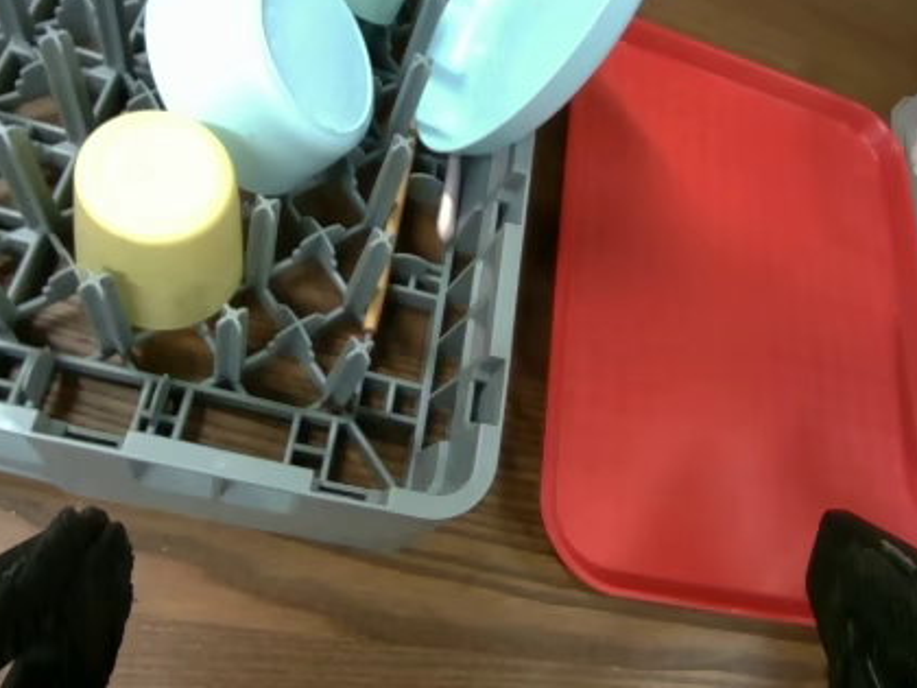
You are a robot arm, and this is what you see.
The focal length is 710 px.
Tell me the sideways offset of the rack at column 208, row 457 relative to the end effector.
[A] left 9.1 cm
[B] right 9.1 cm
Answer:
[A] left 9.1 cm
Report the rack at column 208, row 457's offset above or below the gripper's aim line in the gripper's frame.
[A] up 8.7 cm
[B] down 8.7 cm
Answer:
[B] down 8.7 cm
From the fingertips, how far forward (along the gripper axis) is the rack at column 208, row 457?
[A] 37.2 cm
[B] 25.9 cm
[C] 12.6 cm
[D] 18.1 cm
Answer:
[C] 12.6 cm
